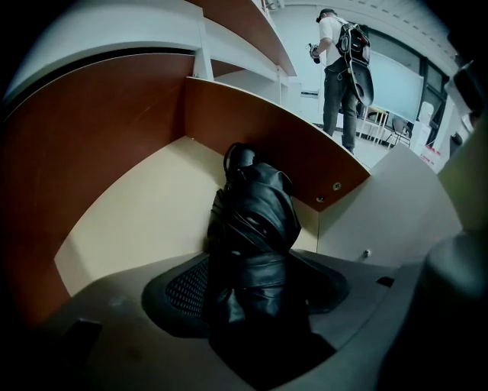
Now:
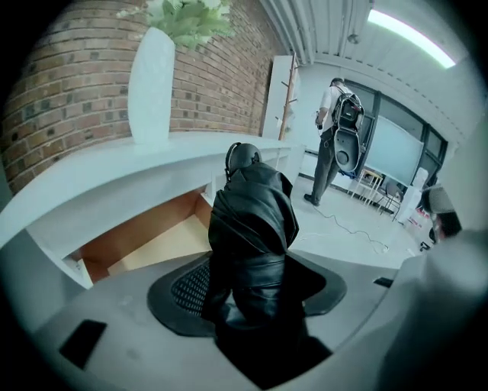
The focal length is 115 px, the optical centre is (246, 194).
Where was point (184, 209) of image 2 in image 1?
[162, 115]
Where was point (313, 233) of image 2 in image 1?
hidden
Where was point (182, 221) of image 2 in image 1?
[166, 144]
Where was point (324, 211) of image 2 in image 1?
hidden
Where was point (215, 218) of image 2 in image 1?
on the gripper
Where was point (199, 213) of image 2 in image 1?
[191, 122]
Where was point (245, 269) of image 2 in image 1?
on the gripper
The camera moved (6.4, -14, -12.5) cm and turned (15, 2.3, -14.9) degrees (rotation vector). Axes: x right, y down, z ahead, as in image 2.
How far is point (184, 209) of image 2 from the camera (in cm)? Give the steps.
In image 1: (162, 115)
Lens distortion: too large to triangulate
Estimated depth ≈ 26.7 cm
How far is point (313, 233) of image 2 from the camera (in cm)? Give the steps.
In image 1: hidden, so can't triangulate
Estimated depth ≈ 105.6 cm
